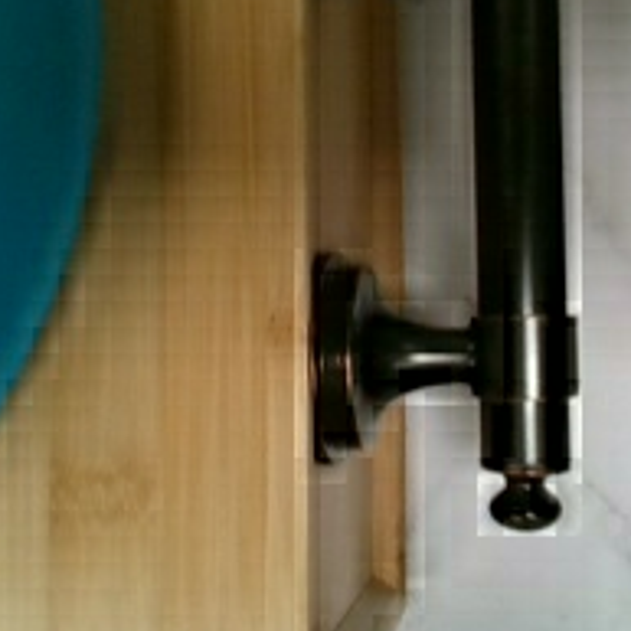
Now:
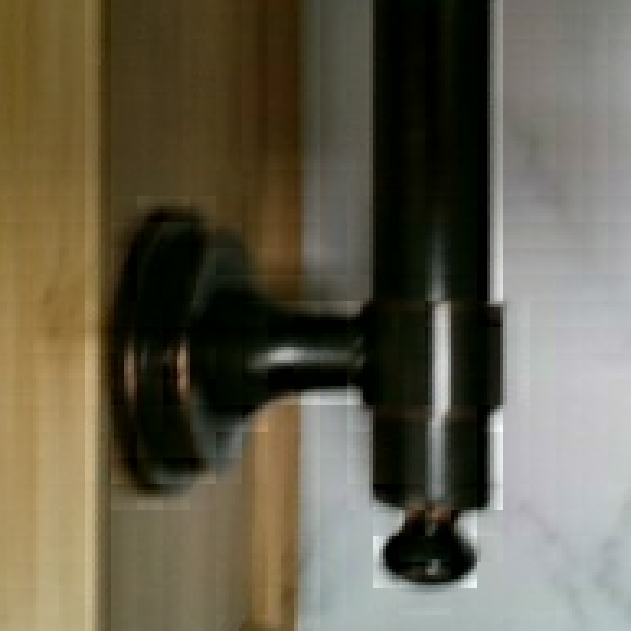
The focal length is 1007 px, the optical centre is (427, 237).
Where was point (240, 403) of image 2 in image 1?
[386, 395]
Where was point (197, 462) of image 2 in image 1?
[358, 441]
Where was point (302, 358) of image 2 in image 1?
[430, 360]
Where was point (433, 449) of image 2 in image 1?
[527, 426]
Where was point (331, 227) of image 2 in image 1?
[423, 258]
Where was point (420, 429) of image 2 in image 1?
[518, 411]
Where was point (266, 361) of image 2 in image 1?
[404, 363]
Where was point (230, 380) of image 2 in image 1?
[380, 378]
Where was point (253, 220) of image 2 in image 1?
[367, 256]
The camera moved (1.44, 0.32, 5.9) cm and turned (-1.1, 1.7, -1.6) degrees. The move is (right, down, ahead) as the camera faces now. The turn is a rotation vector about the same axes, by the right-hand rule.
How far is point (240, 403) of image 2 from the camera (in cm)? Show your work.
Same point in image 1: (386, 395)
Lens distortion: small
Without the rotation = (386, 395) rotated by (1.1, -1.7, 1.6) degrees = (352, 374)
Disparity in x = 352 - 240 = 112 px
Pixels from centre = 352 - 427 = -75 px
Depth = (focal length * move right - pixels from centre * move ahead) / disparity = (1007 * 1.44 - (-75) * 5.9) / 112 = (1450.08 - (-442.5)) / 112 = 1892.58 / 112 = 16.9 cm
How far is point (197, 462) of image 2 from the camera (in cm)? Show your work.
Same point in image 1: (358, 441)
Lens distortion: small
Without the rotation = (358, 441) rotated by (1.1, -1.7, 1.6) degrees = (323, 419)
Disparity in x = 323 - 197 = 126 px
Pixels from centre = 323 - 427 = -104 px
Depth = (focal length * move right - pixels from centre * move ahead) / disparity = (1007 * 1.44 - (-104) * 5.9) / 126 = (1450.08 - (-613.6)) / 126 = 2063.68 / 126 = 16.4 cm
